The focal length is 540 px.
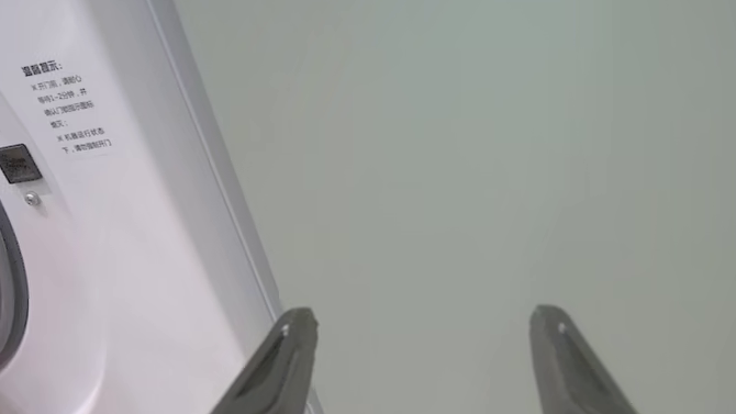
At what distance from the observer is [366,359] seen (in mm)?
370

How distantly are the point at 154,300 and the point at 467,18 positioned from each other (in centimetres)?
25.5

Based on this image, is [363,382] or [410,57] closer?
[410,57]

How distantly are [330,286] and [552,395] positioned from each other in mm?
269

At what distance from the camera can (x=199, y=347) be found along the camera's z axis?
369 mm

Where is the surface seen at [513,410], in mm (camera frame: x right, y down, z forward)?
(108, 150, 373)

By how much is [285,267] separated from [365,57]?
0.457 ft

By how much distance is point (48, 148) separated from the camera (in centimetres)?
31.8

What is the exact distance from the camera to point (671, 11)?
25.0cm

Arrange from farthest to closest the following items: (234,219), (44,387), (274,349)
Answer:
(44,387), (234,219), (274,349)

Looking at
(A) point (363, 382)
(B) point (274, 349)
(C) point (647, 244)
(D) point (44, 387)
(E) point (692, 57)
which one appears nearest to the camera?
(B) point (274, 349)

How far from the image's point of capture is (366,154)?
304 millimetres

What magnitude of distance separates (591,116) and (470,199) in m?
0.077

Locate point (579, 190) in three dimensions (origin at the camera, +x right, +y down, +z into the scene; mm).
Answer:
(118, -9, 293)

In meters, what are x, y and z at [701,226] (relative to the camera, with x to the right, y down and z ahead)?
(0.191, 0.010, 0.291)

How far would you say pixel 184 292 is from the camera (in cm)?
34.9

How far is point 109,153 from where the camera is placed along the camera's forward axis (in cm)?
31.3

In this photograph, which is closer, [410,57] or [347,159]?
[410,57]

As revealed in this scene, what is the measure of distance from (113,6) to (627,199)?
0.931 ft

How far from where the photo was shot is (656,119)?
0.271 meters

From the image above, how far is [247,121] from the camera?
30.8cm

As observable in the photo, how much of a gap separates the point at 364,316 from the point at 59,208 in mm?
204
